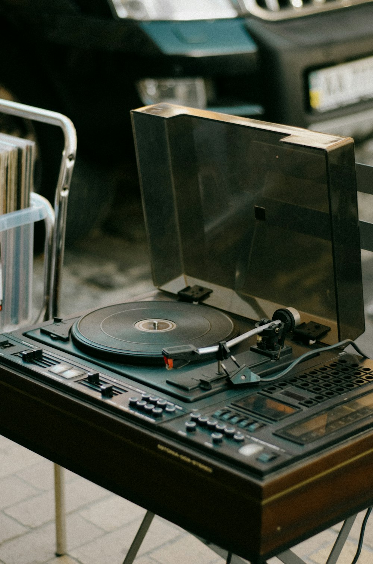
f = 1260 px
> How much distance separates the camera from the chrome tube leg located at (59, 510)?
2.73 meters
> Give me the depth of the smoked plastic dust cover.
2.35 meters
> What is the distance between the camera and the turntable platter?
2.30 meters
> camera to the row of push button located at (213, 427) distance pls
1.96 meters
